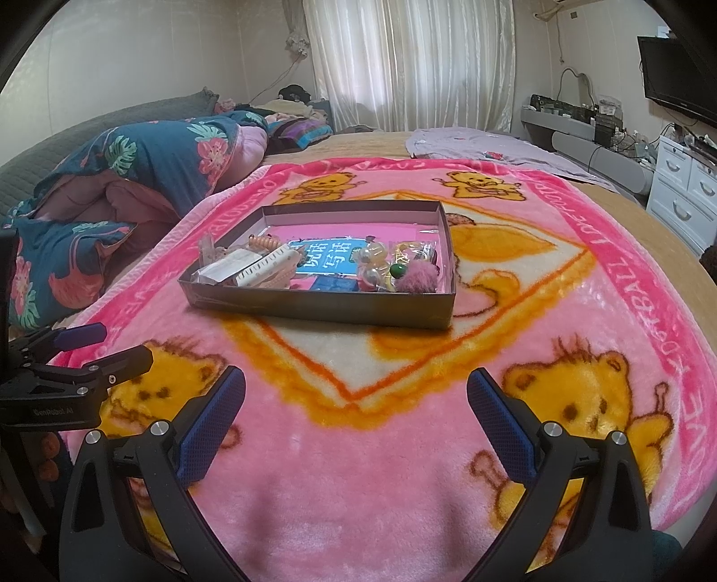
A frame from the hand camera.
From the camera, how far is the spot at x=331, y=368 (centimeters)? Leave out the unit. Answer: 21.0
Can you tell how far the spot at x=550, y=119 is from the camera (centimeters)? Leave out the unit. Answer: 158.2
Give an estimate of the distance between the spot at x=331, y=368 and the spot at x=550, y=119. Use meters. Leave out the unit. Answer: 2.719
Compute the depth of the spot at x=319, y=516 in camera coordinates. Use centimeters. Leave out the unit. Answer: 12.2
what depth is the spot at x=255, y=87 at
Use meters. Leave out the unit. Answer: 2.146
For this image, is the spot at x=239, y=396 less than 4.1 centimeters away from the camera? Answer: Nope.
